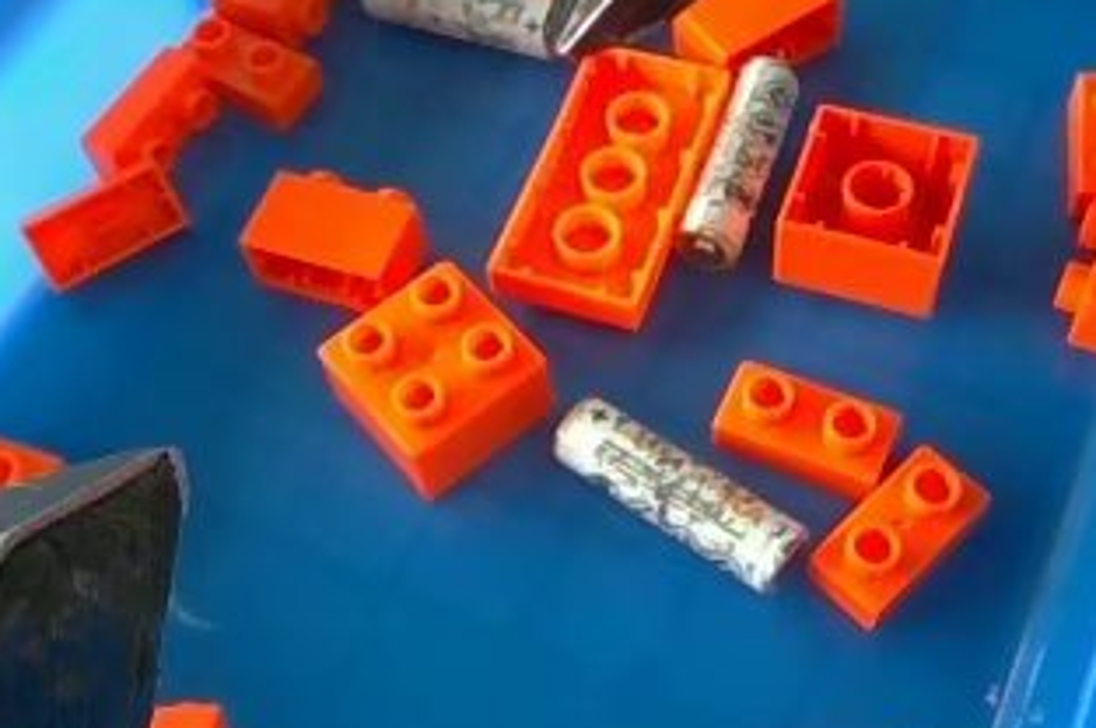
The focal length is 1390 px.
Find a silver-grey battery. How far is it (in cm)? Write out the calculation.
Position in the image: (621, 453)
Edge pixels: (562, 421), (787, 562)
Size in the image = sqrt((787 - 562)^2 + (562 - 421)^2) = 266 px
True size: about 4.6 cm
Distance = focal length * true size / size in the image = 1390 * 4.6 / 266 = 24.0 cm
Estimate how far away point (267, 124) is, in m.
0.288
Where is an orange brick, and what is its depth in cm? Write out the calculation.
Position in the image: (442, 379)
Edge pixels: (386, 303), (495, 448)
Size in the image = sqrt((495 - 386)^2 + (448 - 303)^2) = 181 px
True size: about 3.3 cm
Distance = focal length * true size / size in the image = 1390 * 3.3 / 181 = 25.3 cm
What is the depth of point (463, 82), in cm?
29.1
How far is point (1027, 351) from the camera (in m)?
0.248
